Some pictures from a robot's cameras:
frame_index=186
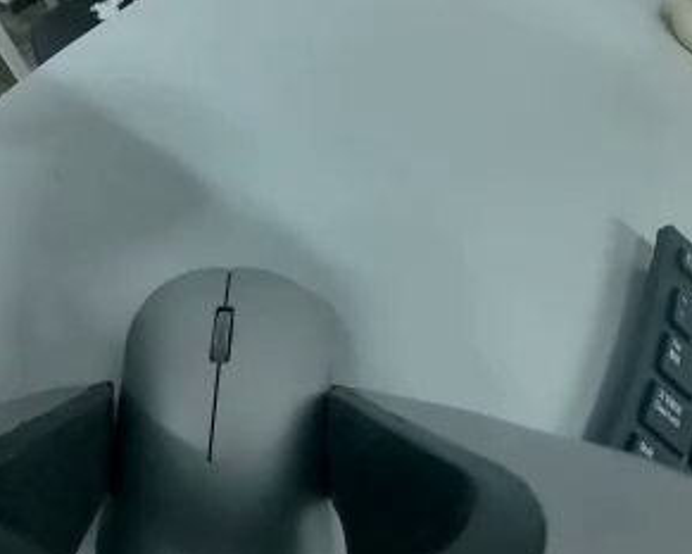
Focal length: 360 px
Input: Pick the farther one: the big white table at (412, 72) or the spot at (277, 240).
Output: The big white table at (412, 72) is the farther one.
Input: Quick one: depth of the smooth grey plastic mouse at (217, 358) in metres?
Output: Close to 0.093 m.
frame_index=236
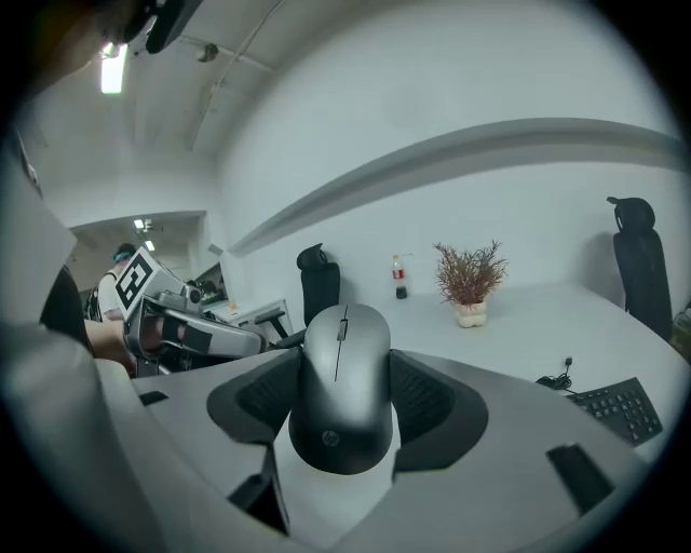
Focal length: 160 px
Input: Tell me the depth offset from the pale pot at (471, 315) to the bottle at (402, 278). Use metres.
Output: Around 0.421 m deeper.
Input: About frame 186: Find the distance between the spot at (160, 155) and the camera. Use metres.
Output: The camera is 0.136 m from the spot at (160, 155).
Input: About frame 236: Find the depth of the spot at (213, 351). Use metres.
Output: 0.116 m, roughly.
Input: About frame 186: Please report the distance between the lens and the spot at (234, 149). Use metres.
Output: The depth is 0.144 m.
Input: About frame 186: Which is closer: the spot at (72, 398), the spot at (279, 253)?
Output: The spot at (72, 398) is closest.
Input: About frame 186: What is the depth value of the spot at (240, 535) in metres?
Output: About 0.082 m.
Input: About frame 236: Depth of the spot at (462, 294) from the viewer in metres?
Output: The depth is 0.436 m.
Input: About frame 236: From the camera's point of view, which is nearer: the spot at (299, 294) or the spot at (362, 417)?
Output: The nearer one is the spot at (362, 417).
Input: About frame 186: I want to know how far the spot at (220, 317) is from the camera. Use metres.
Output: Close to 0.096 m.
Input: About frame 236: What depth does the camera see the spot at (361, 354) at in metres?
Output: About 0.091 m.
